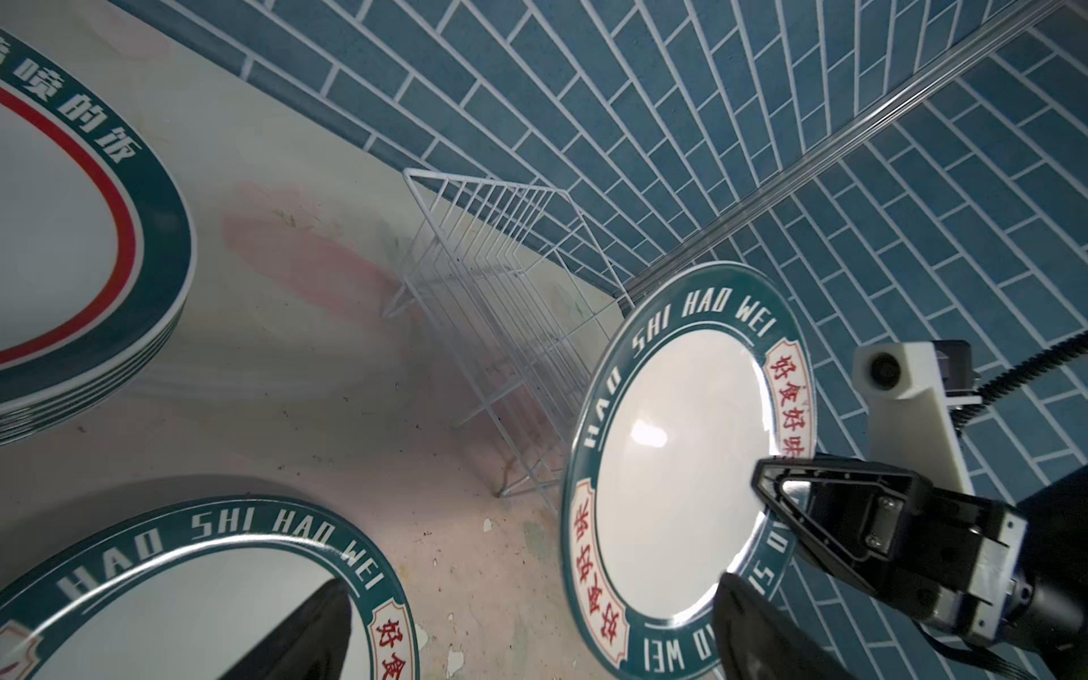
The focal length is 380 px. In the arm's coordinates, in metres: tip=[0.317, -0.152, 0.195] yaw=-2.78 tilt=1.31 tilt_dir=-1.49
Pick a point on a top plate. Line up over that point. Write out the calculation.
Top plate: at (96, 230)
Going straight down, the gripper lands at: (257, 668)
Offset right in the image ≈ -0.150 m
Offset up in the image ≈ 0.151 m
Image right, in the arm's axes = (cos(yaw), sin(yaw)) = (cos(-2.78), sin(-2.78)) = (-0.935, -0.354)
Image up, in the arm's axes = (-sin(yaw), cos(yaw)) = (0.354, -0.935)
Move = offset right × image right + offset up × image up = -0.150 × (-0.935, -0.354) + 0.151 × (0.354, -0.935) = (0.194, -0.088) m
Target = tip + move = (0.317, -0.152) + (0.194, -0.088) = (0.511, -0.240) m
Length of the move = √(0.194² + (-0.088)²) = 0.213 m
Lined up before moving (within 0.02 m)? 0.213 ≥ 0.02, so no
